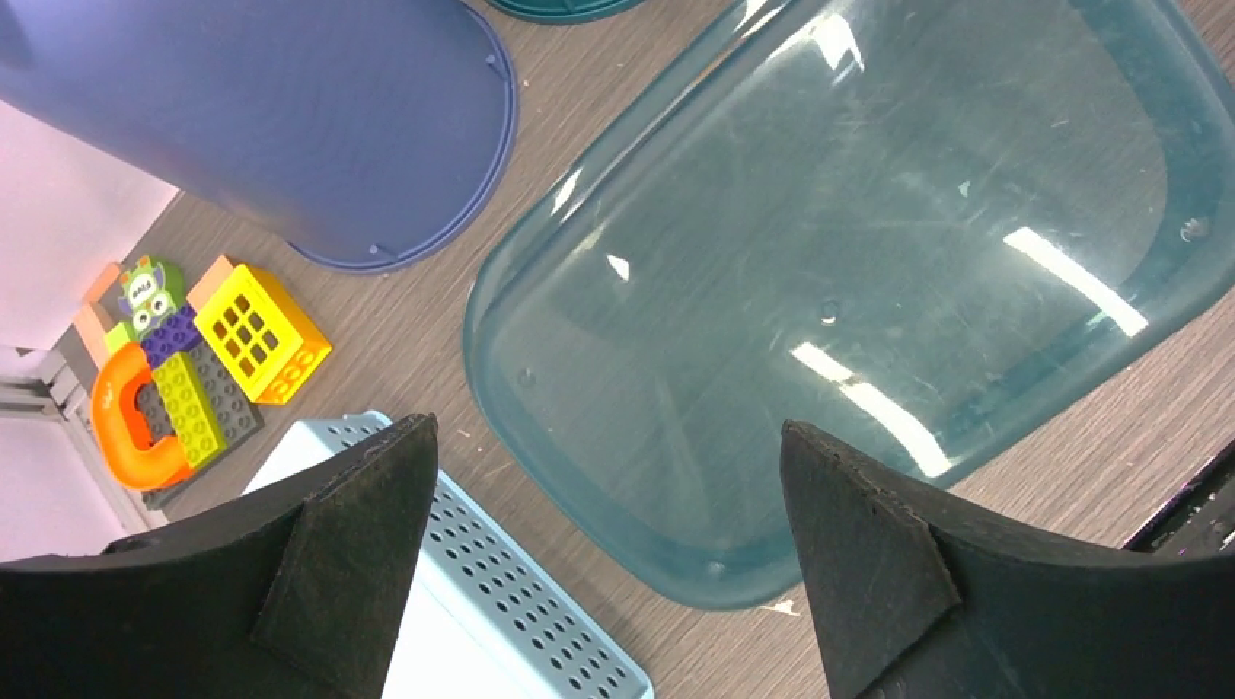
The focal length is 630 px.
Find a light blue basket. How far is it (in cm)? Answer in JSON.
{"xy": [516, 622], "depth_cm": 36.3}
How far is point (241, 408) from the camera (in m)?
0.50
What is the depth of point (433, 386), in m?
0.47
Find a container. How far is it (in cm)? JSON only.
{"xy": [319, 109], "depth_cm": 34.3}
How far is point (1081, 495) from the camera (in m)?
0.35
